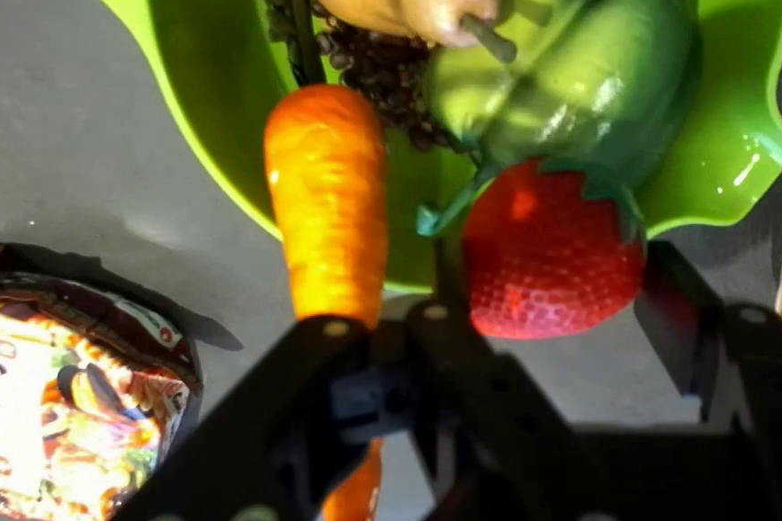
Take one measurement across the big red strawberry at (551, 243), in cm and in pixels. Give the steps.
Real size ≈ 4.0 cm
Edge pixels: (543, 172), (563, 336)
Size in the image = √((563 - 543)² + (336 - 172)²) = 165 px
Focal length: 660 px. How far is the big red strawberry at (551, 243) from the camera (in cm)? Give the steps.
Distance from the camera = focal length × real size / size in the image = 660 × 4.0 / 165 = 16.0 cm
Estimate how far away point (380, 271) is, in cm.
19.2
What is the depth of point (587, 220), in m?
0.15
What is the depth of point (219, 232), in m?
0.32
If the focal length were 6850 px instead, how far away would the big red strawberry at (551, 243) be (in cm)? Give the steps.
Distance from the camera = focal length × real size / size in the image = 6850 × 4.0 / 165 = 166.1 cm
